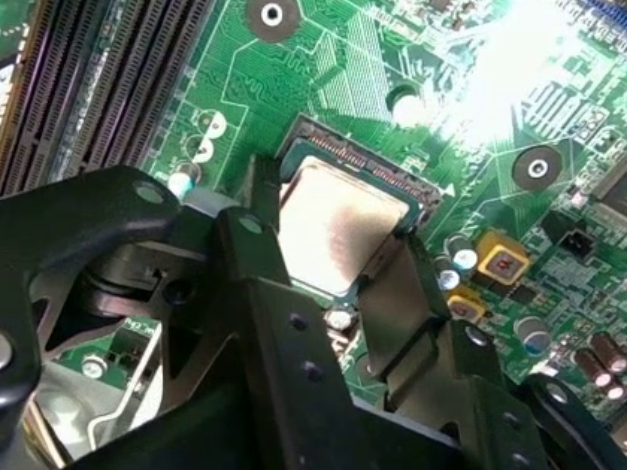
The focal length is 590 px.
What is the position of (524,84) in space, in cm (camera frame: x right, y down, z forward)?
(4.9, -3.5, 14.2)

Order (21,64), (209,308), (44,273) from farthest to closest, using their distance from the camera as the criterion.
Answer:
1. (21,64)
2. (209,308)
3. (44,273)

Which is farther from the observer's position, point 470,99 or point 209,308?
point 470,99

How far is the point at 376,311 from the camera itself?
0.491 feet

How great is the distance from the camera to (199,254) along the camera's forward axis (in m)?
0.107

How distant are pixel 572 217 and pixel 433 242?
3.6 cm

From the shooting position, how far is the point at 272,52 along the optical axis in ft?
0.451

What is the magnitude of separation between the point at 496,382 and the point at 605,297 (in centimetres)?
7.6

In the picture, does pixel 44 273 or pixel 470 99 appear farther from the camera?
pixel 470 99

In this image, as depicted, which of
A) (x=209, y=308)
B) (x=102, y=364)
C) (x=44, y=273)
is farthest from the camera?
(x=102, y=364)

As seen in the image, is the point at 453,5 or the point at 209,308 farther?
the point at 453,5

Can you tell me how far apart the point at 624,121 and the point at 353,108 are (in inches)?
2.57

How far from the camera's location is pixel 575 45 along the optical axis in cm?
13.8

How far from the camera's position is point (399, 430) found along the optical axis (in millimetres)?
90

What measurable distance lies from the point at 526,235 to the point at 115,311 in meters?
0.109

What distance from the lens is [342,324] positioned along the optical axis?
17.2cm

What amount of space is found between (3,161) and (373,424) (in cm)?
11.2

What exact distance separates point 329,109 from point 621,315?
105 millimetres

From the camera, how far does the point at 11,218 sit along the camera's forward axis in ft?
0.271

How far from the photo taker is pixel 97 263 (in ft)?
0.328

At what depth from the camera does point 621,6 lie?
0.121m

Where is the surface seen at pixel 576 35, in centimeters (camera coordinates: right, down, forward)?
(5.9, -4.4, 13.7)

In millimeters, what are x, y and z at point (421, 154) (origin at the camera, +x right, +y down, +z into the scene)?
(27, -20, 150)
